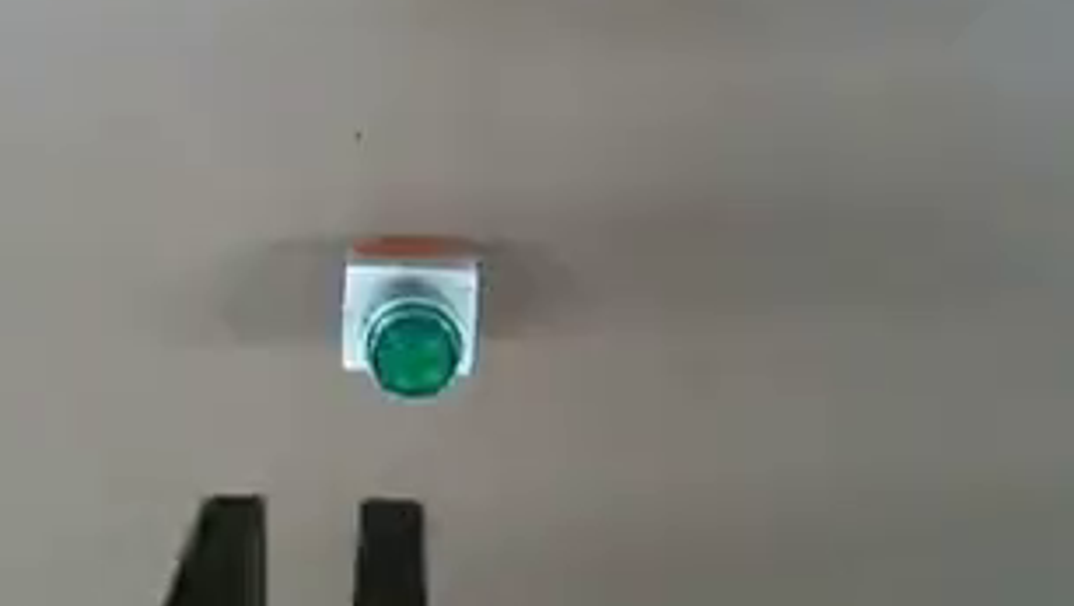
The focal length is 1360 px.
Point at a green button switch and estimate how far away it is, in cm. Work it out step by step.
Pixel: (418, 348)
Opposite edges: (416, 299), (416, 397)
Span in pixels = 397 - 299 = 98 px
Actual span ~ 2.5 cm
Distance from the camera = focal length * actual span / span in pixels = 1360 * 2.5 / 98 = 34.7 cm
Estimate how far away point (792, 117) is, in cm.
41.5
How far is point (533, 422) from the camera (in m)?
0.427
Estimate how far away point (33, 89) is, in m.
0.407
